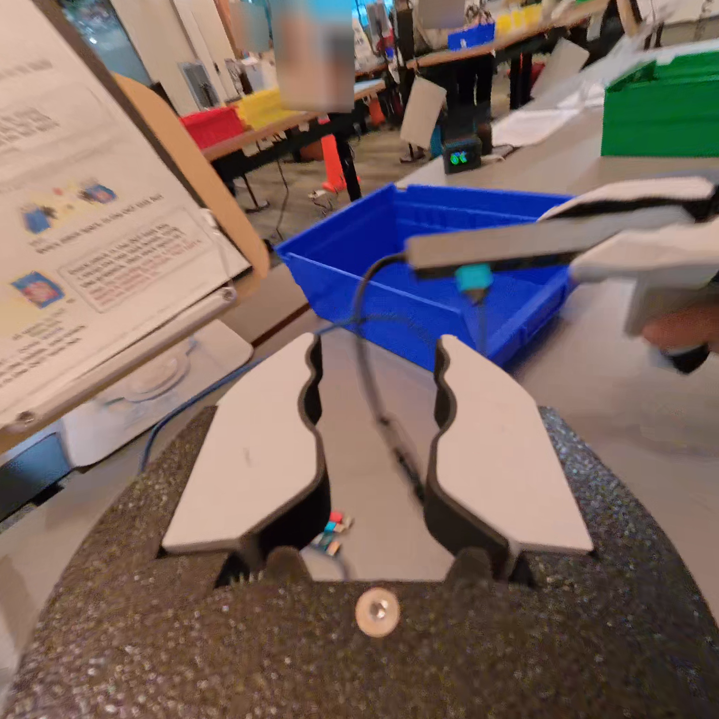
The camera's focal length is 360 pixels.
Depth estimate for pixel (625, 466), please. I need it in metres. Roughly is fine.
0.24

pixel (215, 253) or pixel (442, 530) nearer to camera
pixel (442, 530)

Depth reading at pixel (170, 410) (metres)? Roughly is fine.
0.43

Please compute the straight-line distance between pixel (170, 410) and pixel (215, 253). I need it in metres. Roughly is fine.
0.19

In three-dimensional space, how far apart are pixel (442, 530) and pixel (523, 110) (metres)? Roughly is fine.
1.26

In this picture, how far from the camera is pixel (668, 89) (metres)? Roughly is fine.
0.50

